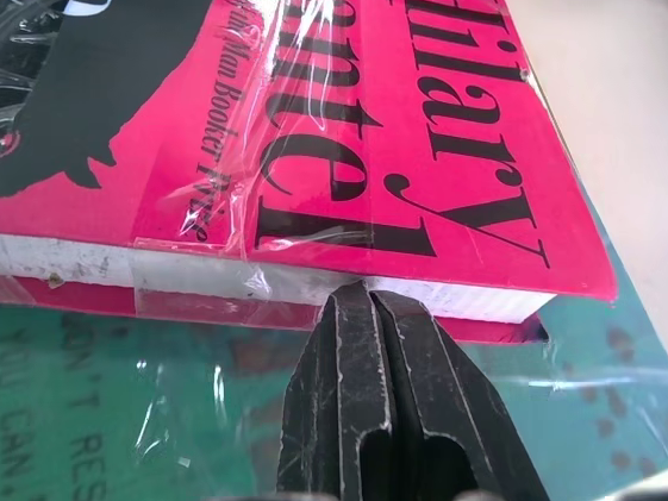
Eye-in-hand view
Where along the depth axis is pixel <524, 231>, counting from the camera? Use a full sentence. The image puts pixel <524, 231> at a depth of 11.4 cm.
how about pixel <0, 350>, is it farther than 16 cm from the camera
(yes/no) No
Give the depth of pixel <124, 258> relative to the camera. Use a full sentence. The distance between the lens and pixel <124, 258> is 9.5 cm.
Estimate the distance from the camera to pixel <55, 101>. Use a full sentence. From the lens, pixel <55, 101> is about 10.4 cm away.
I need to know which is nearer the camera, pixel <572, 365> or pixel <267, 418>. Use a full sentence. Of pixel <572, 365> and pixel <267, 418>, the lower depth value goes to pixel <267, 418>.
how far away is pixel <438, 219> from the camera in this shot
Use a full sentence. The estimated depth of pixel <438, 219> from the camera is 11.0 cm.
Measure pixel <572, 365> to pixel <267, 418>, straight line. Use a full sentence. Measured in 3D, the distance from pixel <572, 365> to pixel <267, 418> is 9.3 cm.
